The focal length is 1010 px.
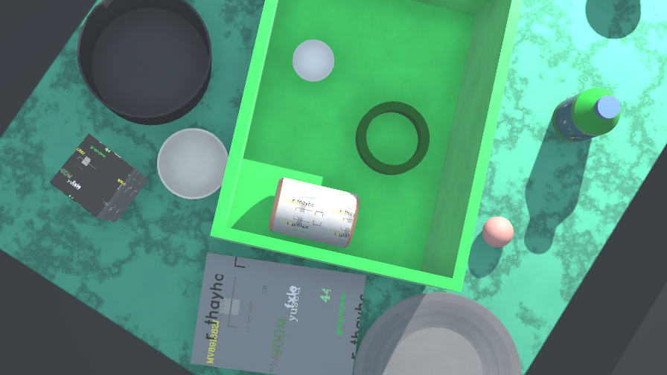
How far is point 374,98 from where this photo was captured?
1.410 m

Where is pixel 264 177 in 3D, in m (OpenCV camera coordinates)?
(-0.095, -0.014, 1.389)

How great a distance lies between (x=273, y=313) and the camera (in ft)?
4.461

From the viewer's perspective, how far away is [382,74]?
4.638 ft

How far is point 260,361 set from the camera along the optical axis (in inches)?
53.31

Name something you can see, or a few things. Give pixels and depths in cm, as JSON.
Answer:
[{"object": "can", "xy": [314, 213], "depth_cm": 131.8}, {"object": "book", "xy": [277, 318], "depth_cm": 136.0}, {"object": "bowl", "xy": [192, 163], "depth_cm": 138.0}, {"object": "ball", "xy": [497, 231], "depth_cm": 137.5}]

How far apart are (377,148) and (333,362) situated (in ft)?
0.984

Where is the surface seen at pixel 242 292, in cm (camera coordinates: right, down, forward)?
(-12.2, 14.1, 135.8)

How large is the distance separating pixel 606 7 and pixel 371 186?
1.408 feet

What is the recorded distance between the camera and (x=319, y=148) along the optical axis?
4.589 ft

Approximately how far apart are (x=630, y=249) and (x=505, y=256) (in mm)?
962

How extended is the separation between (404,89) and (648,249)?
3.594 ft

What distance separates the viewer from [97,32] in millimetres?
1357

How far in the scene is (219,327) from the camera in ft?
4.435

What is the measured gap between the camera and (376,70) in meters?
1.413
